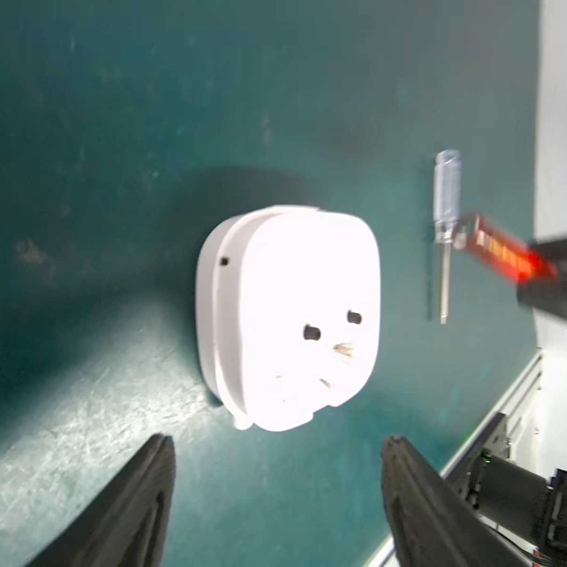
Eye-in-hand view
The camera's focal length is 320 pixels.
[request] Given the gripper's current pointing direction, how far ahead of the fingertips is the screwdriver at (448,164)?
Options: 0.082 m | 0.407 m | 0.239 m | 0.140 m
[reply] 0.239 m
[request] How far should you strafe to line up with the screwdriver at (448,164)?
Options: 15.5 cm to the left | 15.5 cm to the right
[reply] 15.5 cm to the right
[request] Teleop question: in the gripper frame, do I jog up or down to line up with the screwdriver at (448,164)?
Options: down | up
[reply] up
